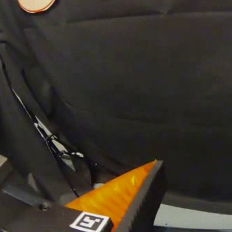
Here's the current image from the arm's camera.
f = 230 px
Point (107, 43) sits 644 mm from the camera.
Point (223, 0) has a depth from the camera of 405 mm.
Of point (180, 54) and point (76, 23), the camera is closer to point (180, 54).
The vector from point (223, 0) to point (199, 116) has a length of 395 mm.
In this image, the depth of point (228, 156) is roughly 706 mm.
